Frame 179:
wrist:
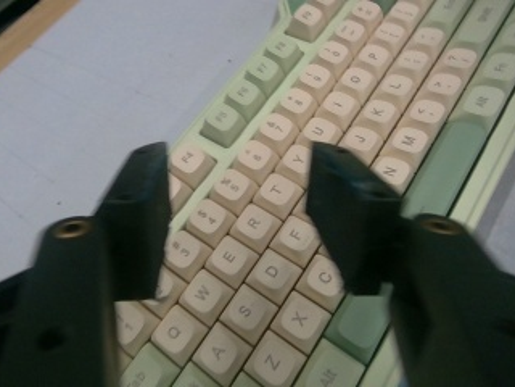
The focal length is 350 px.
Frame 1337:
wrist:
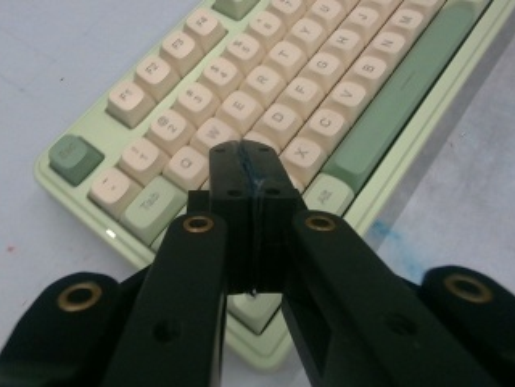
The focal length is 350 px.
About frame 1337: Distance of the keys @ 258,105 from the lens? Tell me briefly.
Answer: Roughly 165 mm from the viewpoint.
